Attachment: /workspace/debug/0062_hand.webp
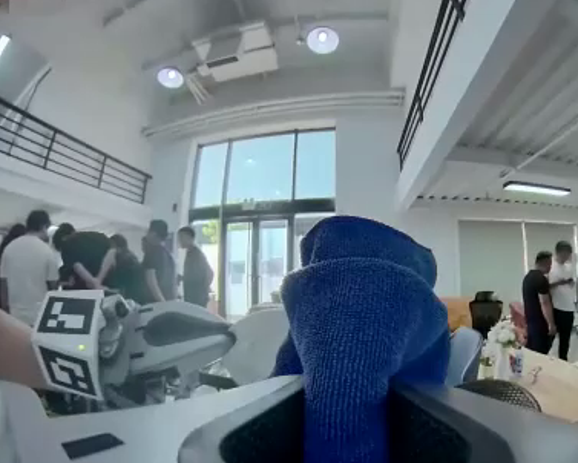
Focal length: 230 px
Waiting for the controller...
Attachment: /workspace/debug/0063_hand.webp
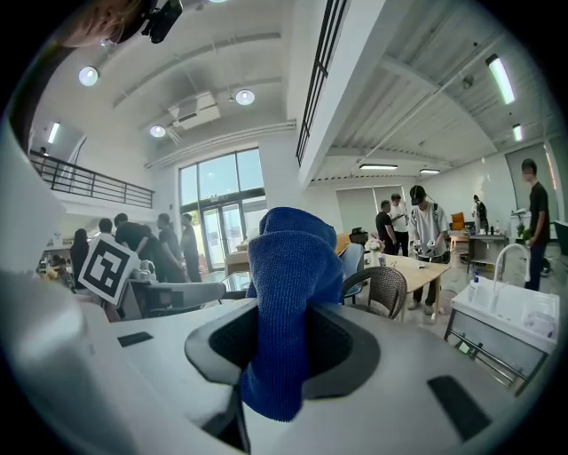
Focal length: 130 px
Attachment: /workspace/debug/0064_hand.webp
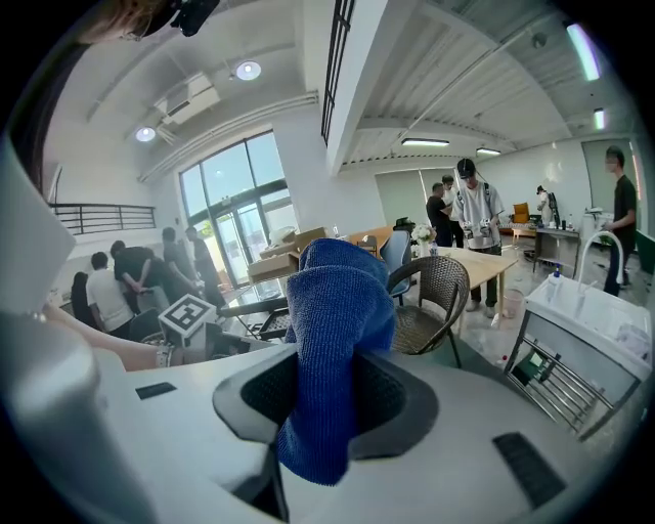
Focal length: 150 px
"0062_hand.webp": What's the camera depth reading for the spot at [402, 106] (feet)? 14 ft
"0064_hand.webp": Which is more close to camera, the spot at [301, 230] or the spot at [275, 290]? the spot at [275, 290]
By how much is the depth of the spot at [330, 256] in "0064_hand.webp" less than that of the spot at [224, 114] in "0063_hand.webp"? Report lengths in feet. 11 ft
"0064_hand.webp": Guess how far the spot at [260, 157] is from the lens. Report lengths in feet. 12 ft
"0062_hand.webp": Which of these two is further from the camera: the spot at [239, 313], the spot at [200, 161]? the spot at [200, 161]
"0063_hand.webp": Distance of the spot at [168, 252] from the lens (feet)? 5 ft
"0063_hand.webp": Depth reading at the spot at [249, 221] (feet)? 15 ft
